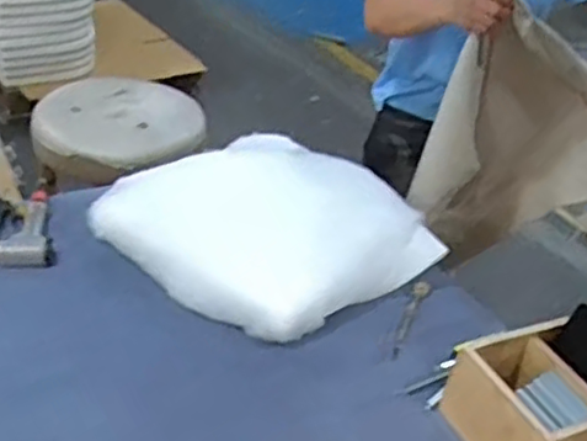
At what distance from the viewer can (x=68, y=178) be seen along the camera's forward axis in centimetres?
210.7

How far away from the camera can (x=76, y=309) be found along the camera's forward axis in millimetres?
1356

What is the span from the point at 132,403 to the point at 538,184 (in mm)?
1236

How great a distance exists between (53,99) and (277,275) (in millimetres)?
1023

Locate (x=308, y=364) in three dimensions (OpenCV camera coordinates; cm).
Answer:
(2.5, 24.2, 131.3)

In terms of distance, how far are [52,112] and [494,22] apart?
121.0 cm

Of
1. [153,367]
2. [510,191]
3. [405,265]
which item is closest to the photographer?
[153,367]

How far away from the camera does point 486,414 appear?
1.16 metres

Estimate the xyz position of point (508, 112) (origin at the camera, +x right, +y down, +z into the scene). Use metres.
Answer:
(0.505, -0.253, 1.844)

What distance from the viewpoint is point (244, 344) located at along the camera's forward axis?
132.7 cm

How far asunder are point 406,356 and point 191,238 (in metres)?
0.48

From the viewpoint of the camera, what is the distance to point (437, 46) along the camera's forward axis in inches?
74.61

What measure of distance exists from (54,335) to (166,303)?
8.06 inches

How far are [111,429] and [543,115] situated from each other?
1.25 m

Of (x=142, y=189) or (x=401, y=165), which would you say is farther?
(x=401, y=165)

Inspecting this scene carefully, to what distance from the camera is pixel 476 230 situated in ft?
6.94

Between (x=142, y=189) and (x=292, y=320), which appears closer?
(x=292, y=320)

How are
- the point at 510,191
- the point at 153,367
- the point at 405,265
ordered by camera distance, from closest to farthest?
1. the point at 153,367
2. the point at 405,265
3. the point at 510,191

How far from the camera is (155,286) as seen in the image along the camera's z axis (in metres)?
1.43

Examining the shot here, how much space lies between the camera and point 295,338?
52.59 inches

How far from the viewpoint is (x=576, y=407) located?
118.3cm

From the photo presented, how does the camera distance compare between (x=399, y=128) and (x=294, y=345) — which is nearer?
(x=294, y=345)

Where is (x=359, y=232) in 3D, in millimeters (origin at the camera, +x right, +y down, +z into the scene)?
(128, 23, 1507)
